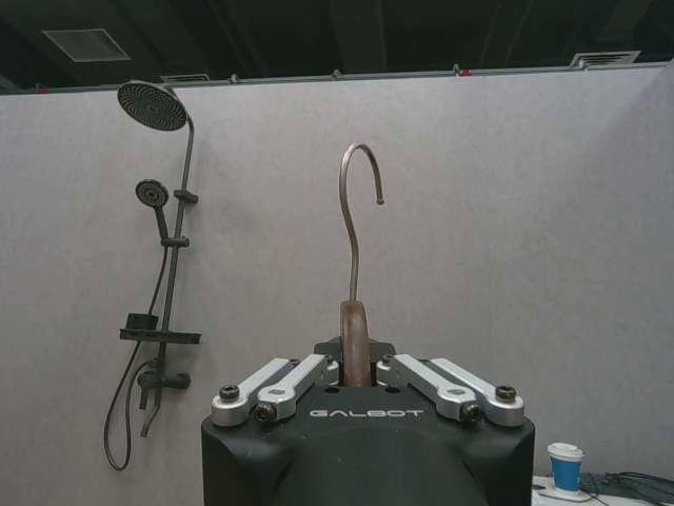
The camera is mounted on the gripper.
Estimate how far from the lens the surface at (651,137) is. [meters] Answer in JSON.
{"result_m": 1.465}
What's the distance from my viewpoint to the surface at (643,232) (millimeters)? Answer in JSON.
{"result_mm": 1409}
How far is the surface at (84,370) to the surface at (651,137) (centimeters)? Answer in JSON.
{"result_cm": 231.1}
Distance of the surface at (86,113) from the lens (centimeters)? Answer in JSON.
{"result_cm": 187.0}
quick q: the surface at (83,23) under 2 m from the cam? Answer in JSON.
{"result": false}
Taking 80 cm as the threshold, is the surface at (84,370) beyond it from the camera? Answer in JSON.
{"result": true}
